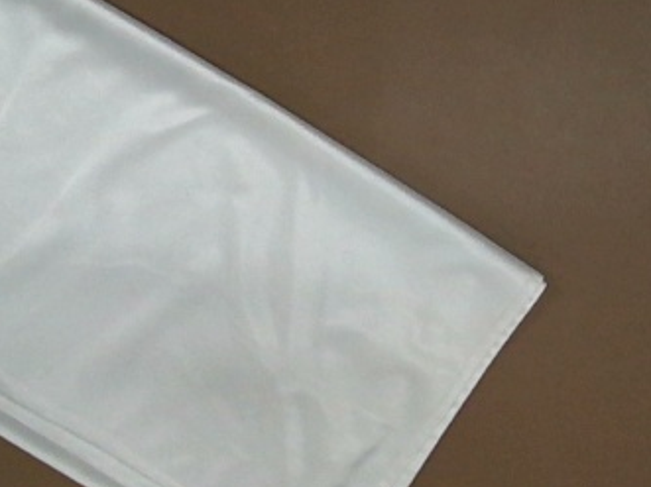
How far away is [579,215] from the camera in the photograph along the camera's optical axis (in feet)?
1.982

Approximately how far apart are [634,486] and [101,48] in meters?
0.568

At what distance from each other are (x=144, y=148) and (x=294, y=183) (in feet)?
0.413

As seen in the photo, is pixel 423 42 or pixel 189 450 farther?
pixel 189 450

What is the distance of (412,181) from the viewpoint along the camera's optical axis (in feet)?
2.016

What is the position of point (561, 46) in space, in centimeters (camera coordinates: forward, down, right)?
(59.5, -15.8, 18.9)

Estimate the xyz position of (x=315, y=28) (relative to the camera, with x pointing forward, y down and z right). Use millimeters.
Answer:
(612, -173, -7)

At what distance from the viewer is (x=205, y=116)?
62.4 cm

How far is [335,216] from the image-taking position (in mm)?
620

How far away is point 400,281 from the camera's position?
0.619m

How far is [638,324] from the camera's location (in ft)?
1.989

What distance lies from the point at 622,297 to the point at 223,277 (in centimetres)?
32.7

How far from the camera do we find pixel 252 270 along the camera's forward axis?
631 mm

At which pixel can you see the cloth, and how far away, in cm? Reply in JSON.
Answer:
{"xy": [81, 254], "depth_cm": 64.5}

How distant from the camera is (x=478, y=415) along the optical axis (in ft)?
2.051

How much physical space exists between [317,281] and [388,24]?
0.216 m
